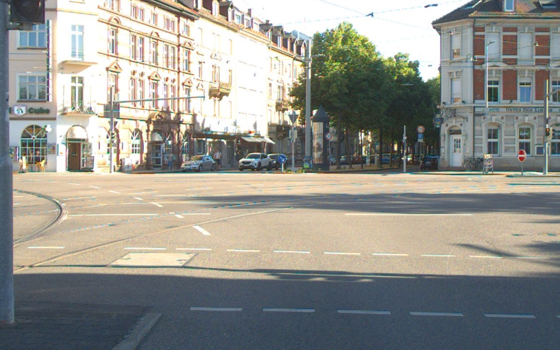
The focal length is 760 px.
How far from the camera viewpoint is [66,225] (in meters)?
14.2

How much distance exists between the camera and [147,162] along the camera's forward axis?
222 ft

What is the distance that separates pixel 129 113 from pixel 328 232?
175 ft

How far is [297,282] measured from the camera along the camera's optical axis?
844cm

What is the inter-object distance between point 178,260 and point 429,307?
3.64 metres

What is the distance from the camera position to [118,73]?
6248 centimetres

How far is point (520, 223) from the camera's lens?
587 inches

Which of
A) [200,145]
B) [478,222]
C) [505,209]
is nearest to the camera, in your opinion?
[478,222]

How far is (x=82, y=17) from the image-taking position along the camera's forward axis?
58433 mm

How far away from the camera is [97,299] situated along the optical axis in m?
7.32

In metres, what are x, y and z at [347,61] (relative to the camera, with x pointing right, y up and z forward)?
(6.35, 10.10, 70.28)

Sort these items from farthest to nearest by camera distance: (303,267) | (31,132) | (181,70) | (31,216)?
(181,70), (31,132), (31,216), (303,267)

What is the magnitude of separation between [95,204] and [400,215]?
25.4ft

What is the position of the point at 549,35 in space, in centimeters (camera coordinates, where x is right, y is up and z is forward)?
(2062, 1021, 5679)

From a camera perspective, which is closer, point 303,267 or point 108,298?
point 108,298

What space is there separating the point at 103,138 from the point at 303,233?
1963 inches

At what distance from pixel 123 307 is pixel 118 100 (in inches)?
2085

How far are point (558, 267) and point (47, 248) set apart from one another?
700 cm

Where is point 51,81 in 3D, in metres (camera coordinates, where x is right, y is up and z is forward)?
(-17.12, 6.67, 57.24)

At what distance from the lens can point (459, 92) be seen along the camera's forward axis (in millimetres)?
58187

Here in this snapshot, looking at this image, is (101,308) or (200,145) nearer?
(101,308)

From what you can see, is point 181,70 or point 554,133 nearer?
point 554,133

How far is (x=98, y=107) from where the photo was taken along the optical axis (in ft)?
196
